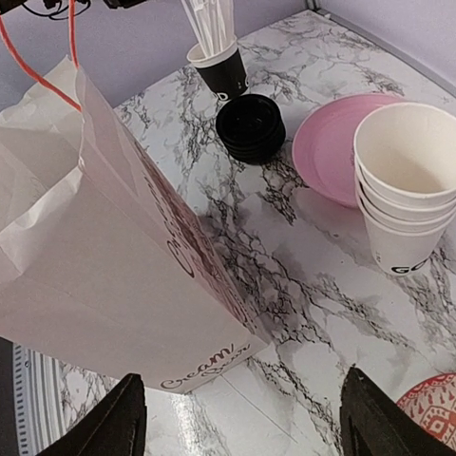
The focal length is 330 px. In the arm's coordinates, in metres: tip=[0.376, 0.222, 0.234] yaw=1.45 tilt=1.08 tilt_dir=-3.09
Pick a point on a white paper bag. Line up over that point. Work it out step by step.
White paper bag: pixel (78, 256)
Going straight down, the gripper lands at: (317, 409)
Offset right in the image ≈ -0.073 m
Offset up in the image ≈ 0.057 m
Image right, in the arm's axes = (cos(yaw), sin(yaw)) = (cos(1.45), sin(1.45)) = (0.121, 0.993)
Image up, in the arm's axes = (-sin(yaw), cos(yaw)) = (-0.993, 0.121)
Move = offset right · image right + offset up · image up = -0.073 · (0.121, 0.993) + 0.057 · (-0.993, 0.121) = (-0.065, -0.066) m
Goal = tip + move = (0.376, 0.222) + (-0.065, -0.066) = (0.311, 0.156) m
Distance to move = √((-0.065)² + (-0.066)²) = 0.093 m
Lined up to begin with (within 0.02 m)? 0.093 ≥ 0.02, so no
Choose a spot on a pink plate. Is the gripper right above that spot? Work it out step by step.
Pink plate: pixel (322, 146)
Going straight down, the gripper lands at: (317, 409)
Offset right in the image ≈ 0.050 m
Offset up in the image ≈ 0.318 m
Image right, in the arm's axes = (cos(yaw), sin(yaw)) = (cos(1.45), sin(1.45)) = (0.121, 0.993)
Image up, in the arm's axes = (-sin(yaw), cos(yaw)) = (-0.993, 0.121)
Move = offset right · image right + offset up · image up = 0.050 · (0.121, 0.993) + 0.318 · (-0.993, 0.121) = (-0.310, 0.088) m
Goal = tip + move = (0.376, 0.222) + (-0.310, 0.088) = (0.066, 0.310) m
Distance to move = √((-0.310)² + 0.088²) = 0.322 m
Lined up (within 0.02 m)? 0.322 ≥ 0.02, so no
